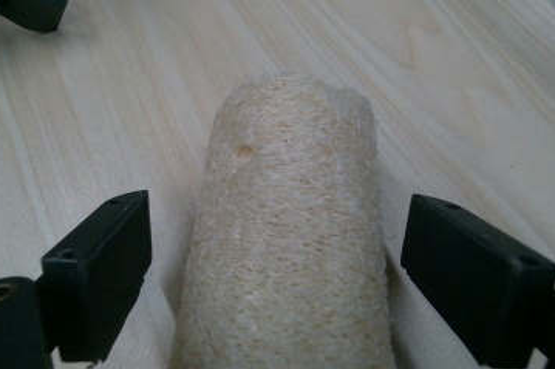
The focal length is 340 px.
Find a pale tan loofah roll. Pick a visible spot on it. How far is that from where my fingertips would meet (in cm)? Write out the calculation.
Where the fingertips would meet: pixel (270, 211), depth ≈ 11.2 cm
Pale tan loofah roll: pixel (283, 308), depth ≈ 6.2 cm
Forward = object depth - fingertip depth = 6.2 - 11.2 = -5.0 cm
Right of the fingertips ≈ -0.1 cm
Down from the fingertips ≈ 1.5 cm
Total distance = sqrt(forward^2 + right^2 + down^2) = sqrt((-5.0)^2 + (-0.1)^2 + 1.5^2) = 5.2 cm
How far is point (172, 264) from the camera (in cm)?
11.3
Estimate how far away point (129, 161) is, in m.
0.128
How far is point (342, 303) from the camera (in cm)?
6.3
